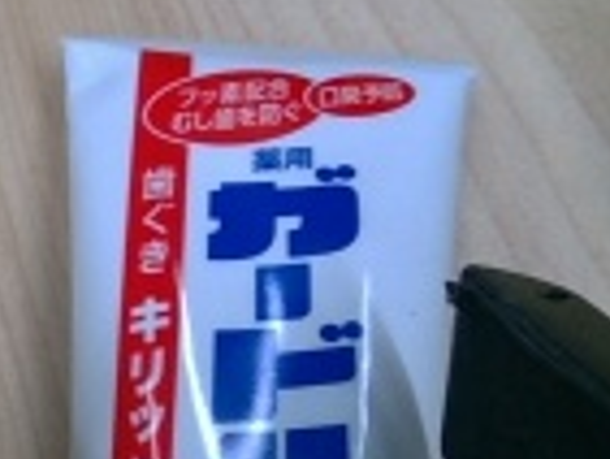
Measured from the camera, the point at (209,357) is 11 centimeters away.
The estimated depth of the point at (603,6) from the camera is 17 centimeters.
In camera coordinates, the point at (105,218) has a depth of 12 centimeters.
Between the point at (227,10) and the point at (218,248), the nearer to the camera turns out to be the point at (218,248).
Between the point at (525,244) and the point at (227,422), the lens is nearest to the point at (227,422).
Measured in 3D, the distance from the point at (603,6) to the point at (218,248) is 9 centimeters.
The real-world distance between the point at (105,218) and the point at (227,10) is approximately 5 centimeters.
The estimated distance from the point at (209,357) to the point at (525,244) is 6 centimeters.
